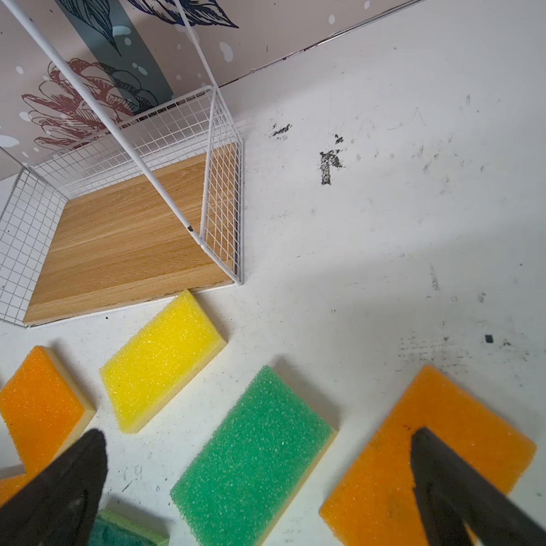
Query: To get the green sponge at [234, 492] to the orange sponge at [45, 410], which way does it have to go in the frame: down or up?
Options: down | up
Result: up
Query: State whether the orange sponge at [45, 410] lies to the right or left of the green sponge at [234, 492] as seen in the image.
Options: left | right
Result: left
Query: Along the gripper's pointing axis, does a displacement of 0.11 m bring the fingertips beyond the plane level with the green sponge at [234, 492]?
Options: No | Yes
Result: Yes
